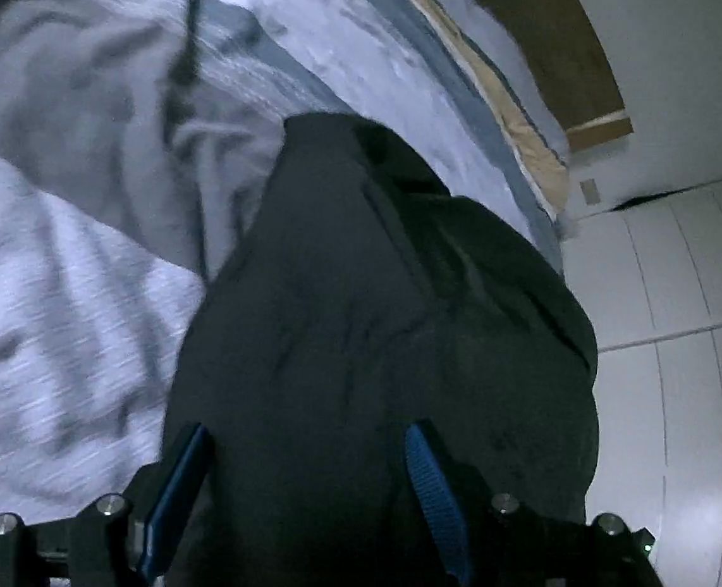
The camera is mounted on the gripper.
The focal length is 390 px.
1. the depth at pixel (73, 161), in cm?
16.4cm
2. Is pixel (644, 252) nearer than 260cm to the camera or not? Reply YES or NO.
YES
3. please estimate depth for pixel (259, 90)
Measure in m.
0.297m
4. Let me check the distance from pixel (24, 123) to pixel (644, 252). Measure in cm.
218.2cm
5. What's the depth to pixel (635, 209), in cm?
174.0cm
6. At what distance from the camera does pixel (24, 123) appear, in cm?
14.1cm
